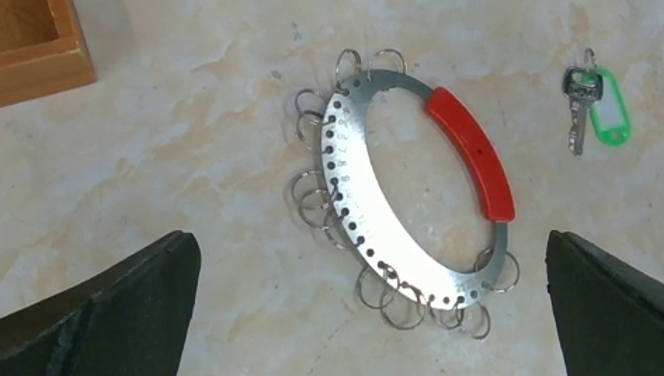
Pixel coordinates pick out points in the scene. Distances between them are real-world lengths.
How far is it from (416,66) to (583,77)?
0.106 metres

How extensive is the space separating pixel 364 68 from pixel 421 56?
0.034 m

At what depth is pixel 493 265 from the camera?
0.325 metres

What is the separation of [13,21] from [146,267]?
223mm

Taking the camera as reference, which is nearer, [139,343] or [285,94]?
[139,343]

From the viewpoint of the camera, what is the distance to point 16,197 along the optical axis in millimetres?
283

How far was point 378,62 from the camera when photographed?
12.85 inches

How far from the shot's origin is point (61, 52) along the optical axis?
9.73 inches

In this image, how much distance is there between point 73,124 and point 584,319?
0.815 ft

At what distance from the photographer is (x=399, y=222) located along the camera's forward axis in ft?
1.039

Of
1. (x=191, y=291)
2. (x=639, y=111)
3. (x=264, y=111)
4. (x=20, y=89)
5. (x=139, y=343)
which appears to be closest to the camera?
(x=139, y=343)

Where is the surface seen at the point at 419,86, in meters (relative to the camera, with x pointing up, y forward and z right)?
(0.056, 0.327, 0.048)

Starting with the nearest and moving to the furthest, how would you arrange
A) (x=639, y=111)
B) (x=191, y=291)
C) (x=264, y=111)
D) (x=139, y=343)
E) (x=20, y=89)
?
(x=139, y=343) < (x=191, y=291) < (x=20, y=89) < (x=264, y=111) < (x=639, y=111)

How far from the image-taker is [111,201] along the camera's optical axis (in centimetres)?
29.1

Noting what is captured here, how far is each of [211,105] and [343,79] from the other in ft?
0.230

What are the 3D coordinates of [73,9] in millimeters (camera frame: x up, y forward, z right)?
(81, 279, -117)

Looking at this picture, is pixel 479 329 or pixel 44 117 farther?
pixel 479 329

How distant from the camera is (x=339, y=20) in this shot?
1.063 feet

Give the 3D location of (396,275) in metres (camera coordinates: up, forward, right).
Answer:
(-0.045, 0.313, 0.034)

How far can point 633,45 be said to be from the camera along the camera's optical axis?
36.4cm

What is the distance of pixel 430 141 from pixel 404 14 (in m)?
0.072

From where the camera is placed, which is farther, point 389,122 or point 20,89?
point 389,122

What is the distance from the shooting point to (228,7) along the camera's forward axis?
1.024ft
